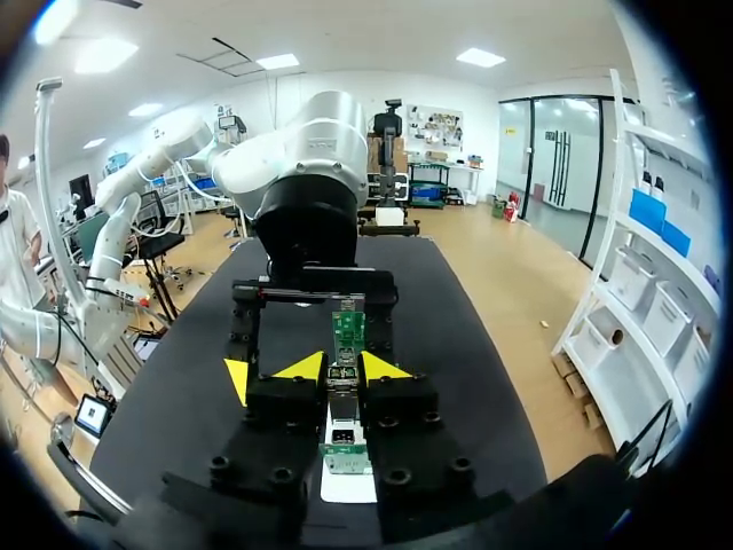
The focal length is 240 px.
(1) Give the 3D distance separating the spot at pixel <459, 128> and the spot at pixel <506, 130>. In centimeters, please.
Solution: 104.2 cm.
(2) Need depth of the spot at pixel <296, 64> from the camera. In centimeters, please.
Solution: 275.8 cm.
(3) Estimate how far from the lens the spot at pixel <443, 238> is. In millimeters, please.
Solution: 2667 mm.
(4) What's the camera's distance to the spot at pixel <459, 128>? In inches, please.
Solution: 138.3 in.
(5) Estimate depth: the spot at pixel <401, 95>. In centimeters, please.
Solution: 326.4 cm.
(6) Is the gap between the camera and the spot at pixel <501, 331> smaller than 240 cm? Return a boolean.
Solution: True
